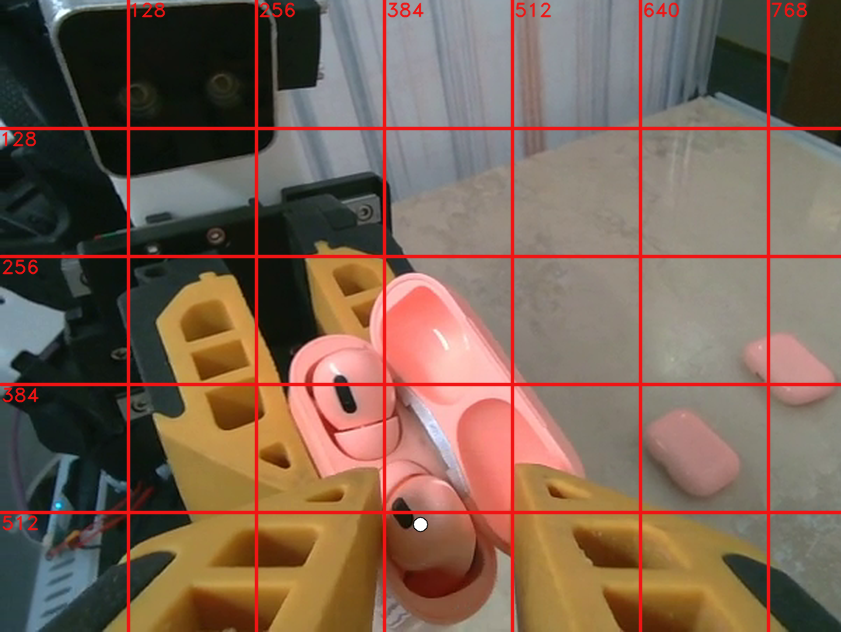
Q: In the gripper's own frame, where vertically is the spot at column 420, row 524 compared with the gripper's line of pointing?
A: Down 2 millimetres.
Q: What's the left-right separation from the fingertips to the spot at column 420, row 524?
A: Left 5 millimetres.
